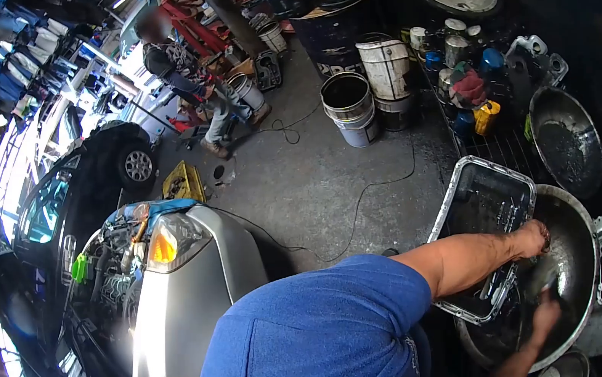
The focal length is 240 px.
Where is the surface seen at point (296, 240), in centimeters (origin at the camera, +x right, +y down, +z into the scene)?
(-3.1, 35.6, 160.0)

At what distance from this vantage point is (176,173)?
230.2 cm

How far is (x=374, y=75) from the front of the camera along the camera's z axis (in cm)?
114.2

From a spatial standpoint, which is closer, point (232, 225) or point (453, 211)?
point (453, 211)

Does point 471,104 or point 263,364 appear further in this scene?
point 471,104

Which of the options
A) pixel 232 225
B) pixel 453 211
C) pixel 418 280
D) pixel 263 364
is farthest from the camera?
pixel 232 225

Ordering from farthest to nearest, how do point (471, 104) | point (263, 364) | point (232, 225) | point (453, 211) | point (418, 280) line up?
point (232, 225) > point (471, 104) > point (453, 211) > point (418, 280) > point (263, 364)

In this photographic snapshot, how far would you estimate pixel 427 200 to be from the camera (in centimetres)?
130.6

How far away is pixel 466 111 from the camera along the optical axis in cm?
65.4

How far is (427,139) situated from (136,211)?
6.084ft

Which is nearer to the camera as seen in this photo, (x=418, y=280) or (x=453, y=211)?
(x=418, y=280)

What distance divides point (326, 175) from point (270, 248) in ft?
2.183

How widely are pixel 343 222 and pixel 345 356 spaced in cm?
141.1

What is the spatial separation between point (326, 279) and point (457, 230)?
519mm

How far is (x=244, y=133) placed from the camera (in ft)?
7.317

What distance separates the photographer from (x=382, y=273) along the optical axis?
226 millimetres

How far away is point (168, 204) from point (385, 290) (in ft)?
3.777

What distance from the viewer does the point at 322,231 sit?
1554 millimetres

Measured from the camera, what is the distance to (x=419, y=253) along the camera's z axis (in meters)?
0.269

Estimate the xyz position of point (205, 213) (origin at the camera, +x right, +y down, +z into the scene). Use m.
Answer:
(-0.455, 0.118, 1.055)

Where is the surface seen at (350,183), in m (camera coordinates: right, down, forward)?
(0.341, -0.031, 1.581)

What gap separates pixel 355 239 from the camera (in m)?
1.444

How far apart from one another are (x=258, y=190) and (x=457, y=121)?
155.0cm
